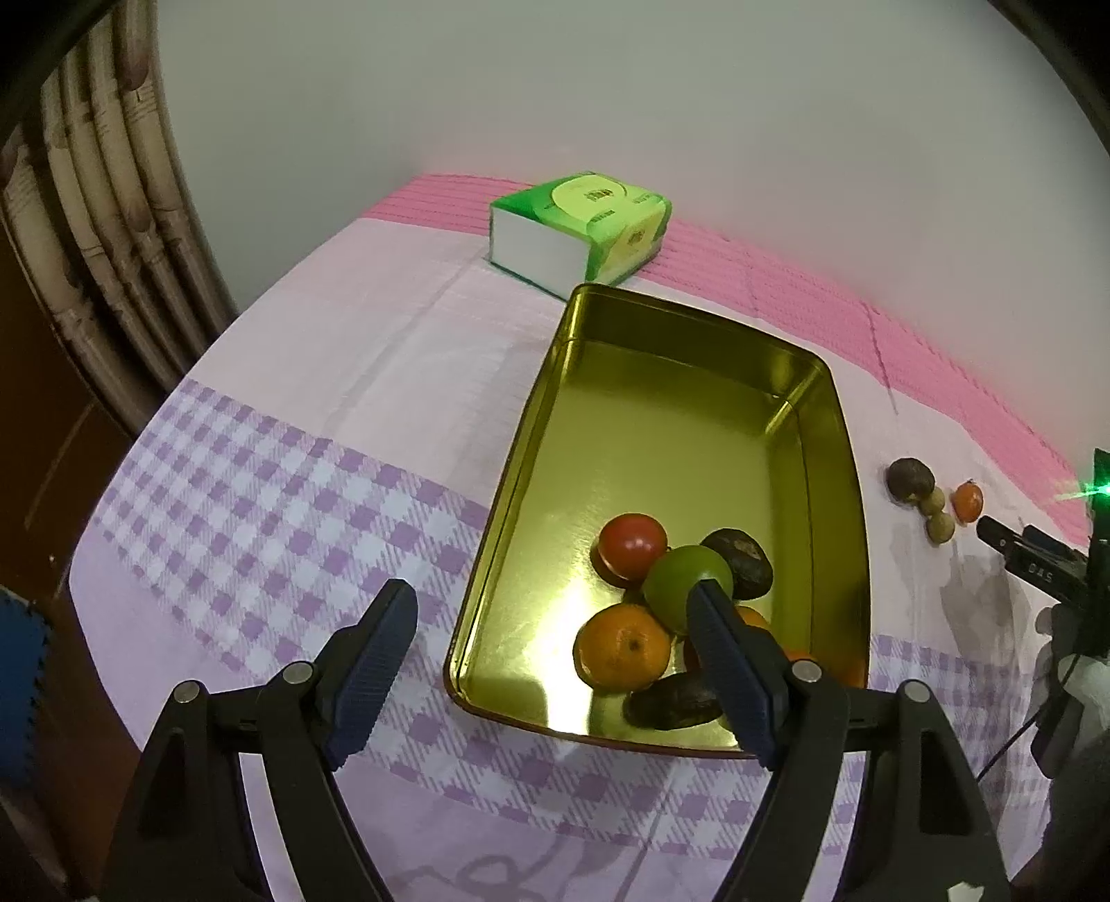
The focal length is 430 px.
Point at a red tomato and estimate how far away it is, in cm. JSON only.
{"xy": [632, 545], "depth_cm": 18.3}
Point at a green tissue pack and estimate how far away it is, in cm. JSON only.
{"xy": [583, 223], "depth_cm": 26.1}
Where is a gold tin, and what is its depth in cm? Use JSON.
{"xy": [667, 431], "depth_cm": 24.8}
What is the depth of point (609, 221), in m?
0.268
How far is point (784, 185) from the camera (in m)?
0.326
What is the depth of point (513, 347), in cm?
27.4
